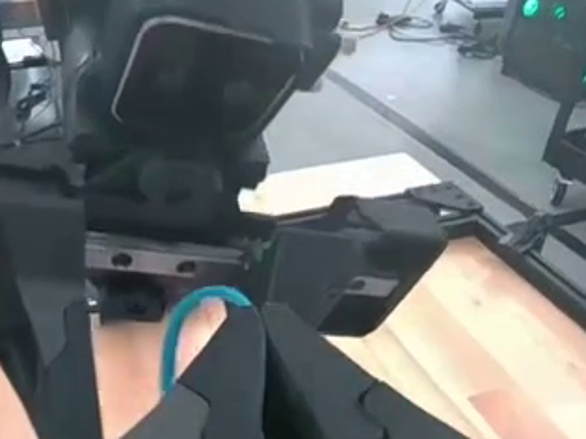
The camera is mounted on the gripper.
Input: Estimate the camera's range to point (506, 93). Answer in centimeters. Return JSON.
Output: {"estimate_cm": 357.6}
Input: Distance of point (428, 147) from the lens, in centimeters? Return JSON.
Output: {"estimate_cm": 295.6}
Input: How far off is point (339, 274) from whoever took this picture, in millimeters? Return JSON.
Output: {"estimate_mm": 178}
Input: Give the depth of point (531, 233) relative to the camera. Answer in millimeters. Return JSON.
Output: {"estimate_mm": 665}
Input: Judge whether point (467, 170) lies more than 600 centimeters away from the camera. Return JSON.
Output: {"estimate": false}
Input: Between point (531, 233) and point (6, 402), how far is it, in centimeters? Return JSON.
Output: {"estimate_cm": 53.2}
